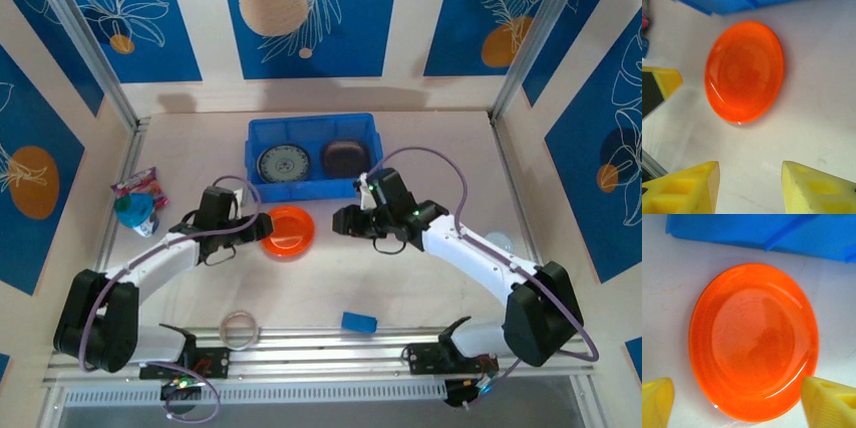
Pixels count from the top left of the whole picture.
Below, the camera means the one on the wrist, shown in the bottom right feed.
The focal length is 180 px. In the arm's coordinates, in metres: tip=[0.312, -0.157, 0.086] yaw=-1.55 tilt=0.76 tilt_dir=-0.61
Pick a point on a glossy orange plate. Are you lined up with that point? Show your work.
Glossy orange plate: at (754, 341)
Where the gripper would land if it went straight down: (703, 372)
Gap right in the picture ≈ 0.055 m
Gap up in the picture ≈ 0.026 m
Picture right, in the arm's axes = (cos(yaw), sin(yaw)) = (cos(-1.55), sin(-1.55)) = (0.021, -1.000)
Picture up, in the arm's axes = (-sin(yaw), cos(yaw)) = (1.000, 0.021)
Move = gap right × picture right + gap up × picture up = 0.055 × (0.021, -1.000) + 0.026 × (1.000, 0.021) = (0.027, -0.054) m
New position = tip + move = (0.312, -0.157) + (0.027, -0.054) = (0.339, -0.211) m
Length of the move = √(0.027² + (-0.054)²) = 0.060 m
Lined up (within 0.02 m)? 0.060 ≥ 0.02, so no
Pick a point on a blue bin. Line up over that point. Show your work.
Blue bin: at (769, 232)
Where the gripper would land if it went straight down: (703, 372)
Gap right in the picture ≈ 0.049 m
Gap up in the picture ≈ 0.121 m
Picture right, in the arm's axes = (cos(yaw), sin(yaw)) = (cos(-1.55), sin(-1.55)) = (0.021, -1.000)
Picture up, in the arm's axes = (-sin(yaw), cos(yaw)) = (1.000, 0.021)
Move = gap right × picture right + gap up × picture up = 0.049 × (0.021, -1.000) + 0.121 × (1.000, 0.021) = (0.122, -0.046) m
New position = tip + move = (0.312, -0.157) + (0.122, -0.046) = (0.434, -0.203) m
Length of the move = √(0.122² + (-0.046)²) = 0.130 m
Lined up before the move (within 0.02 m)? 0.130 ≥ 0.02, so no
